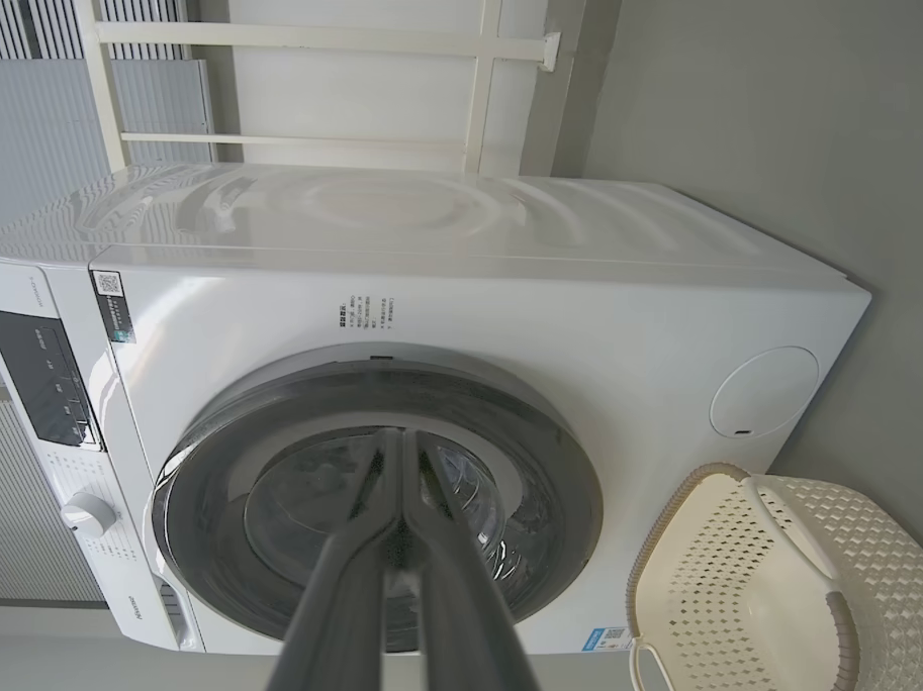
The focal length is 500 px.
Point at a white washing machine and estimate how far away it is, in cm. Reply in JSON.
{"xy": [241, 314], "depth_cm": 40.6}
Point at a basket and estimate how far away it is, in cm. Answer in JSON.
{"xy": [803, 619], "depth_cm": 49.3}
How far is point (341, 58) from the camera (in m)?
1.00
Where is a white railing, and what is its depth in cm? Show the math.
Position in the image: (483, 46)
Opposite edges: (92, 86), (490, 86)
Apparent size = 490 − 92 = 398 px
True size ≈ 77.6 cm
Distance = focal length × true size ÷ apparent size = 500 × 77.6 ÷ 398 = 97.5 cm
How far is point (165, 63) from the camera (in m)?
0.99
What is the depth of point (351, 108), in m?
1.05
